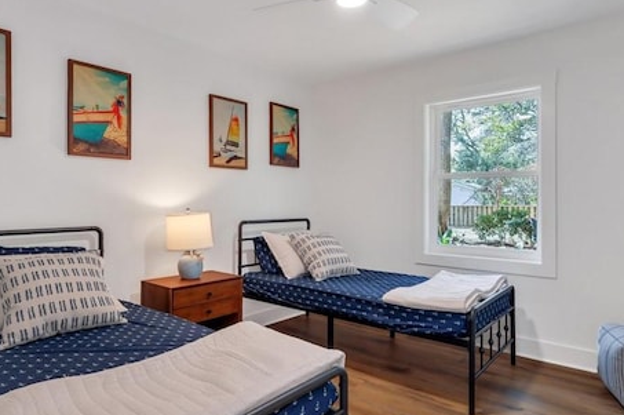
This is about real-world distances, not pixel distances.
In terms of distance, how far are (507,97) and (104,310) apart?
127 inches

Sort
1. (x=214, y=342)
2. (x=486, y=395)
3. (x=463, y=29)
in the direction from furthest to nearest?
(x=463, y=29) → (x=486, y=395) → (x=214, y=342)

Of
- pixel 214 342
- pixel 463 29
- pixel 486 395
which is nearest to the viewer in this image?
pixel 214 342

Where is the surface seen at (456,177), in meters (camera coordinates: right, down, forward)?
(1.24, -0.26, 3.79)

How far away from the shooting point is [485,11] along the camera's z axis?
9.33ft

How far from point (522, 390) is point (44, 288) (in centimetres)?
274

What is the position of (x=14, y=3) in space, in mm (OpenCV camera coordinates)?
(-1702, -1165, 2459)

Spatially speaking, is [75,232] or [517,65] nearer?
[75,232]

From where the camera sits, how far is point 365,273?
362 cm

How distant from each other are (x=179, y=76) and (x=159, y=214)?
1071 mm

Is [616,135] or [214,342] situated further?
[616,135]

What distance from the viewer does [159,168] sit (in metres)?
3.20

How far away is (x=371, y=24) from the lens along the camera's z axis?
304 centimetres

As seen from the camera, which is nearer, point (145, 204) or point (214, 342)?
point (214, 342)

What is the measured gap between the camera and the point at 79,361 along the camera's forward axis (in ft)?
5.46

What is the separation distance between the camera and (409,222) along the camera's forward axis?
12.9 feet

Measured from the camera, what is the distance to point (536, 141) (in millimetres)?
3373

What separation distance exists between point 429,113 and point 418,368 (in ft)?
7.01

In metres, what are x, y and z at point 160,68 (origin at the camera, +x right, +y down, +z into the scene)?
(-1.12, -1.03, 3.21)

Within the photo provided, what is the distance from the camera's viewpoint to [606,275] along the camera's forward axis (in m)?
3.00

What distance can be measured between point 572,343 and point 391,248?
1555 millimetres

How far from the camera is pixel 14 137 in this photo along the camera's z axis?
246 centimetres

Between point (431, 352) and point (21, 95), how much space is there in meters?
3.24
